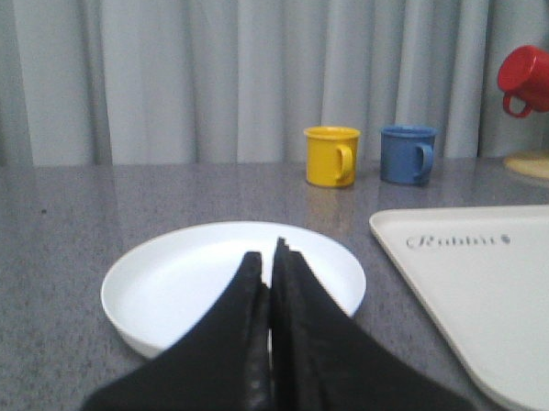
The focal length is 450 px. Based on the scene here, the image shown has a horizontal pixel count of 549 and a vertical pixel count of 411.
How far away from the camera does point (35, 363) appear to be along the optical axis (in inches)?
10.62

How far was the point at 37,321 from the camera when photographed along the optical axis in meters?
0.310

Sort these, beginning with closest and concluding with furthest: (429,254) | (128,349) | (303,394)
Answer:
1. (303,394)
2. (128,349)
3. (429,254)

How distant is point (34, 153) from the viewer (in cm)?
70.4

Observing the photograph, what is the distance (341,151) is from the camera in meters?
0.567

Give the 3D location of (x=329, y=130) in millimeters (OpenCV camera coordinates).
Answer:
(77, -106, 632)

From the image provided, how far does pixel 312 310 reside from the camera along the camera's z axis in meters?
0.088

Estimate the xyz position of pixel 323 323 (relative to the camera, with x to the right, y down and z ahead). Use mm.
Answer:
(9, 21, 83)

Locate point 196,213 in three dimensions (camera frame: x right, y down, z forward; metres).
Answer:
(-0.089, 0.009, 0.510)

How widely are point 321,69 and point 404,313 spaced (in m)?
0.484

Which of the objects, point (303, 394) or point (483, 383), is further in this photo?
point (483, 383)

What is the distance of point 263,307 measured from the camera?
105 mm

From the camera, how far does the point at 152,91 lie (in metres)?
0.688

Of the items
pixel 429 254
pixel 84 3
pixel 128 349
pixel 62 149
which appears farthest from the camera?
pixel 62 149

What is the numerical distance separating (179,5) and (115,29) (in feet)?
0.331

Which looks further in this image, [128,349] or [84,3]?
[84,3]

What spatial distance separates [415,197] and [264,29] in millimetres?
336

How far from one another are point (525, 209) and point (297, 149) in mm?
366

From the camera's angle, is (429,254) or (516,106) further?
(516,106)

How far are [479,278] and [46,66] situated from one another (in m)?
0.639

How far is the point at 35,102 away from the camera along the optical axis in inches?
26.63

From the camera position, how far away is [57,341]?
0.950ft

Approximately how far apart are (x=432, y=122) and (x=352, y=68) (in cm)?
16.8
